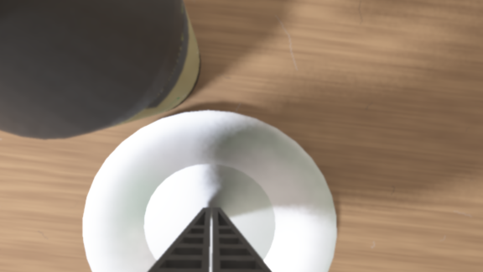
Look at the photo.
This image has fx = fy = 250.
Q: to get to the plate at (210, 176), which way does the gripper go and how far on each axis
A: 0.1 cm to the left, 2.3 cm up and 0.5 cm forward
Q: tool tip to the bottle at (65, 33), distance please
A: 13.1 cm
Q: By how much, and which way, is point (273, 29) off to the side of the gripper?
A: 3.5 cm to the right
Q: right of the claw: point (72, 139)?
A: no
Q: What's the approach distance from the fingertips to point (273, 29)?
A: 0.9 cm
